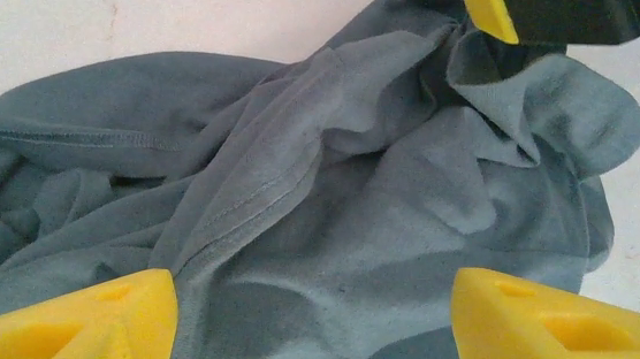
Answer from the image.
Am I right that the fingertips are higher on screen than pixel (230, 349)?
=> Yes.
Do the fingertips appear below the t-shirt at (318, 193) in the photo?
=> Yes.
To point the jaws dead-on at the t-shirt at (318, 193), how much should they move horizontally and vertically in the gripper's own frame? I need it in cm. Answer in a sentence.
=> Move the gripper 0.3 centimeters to the right and 3.6 centimeters down.
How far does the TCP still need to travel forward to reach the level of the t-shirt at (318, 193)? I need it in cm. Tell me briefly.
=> 8.8 centimeters from the fingertips.
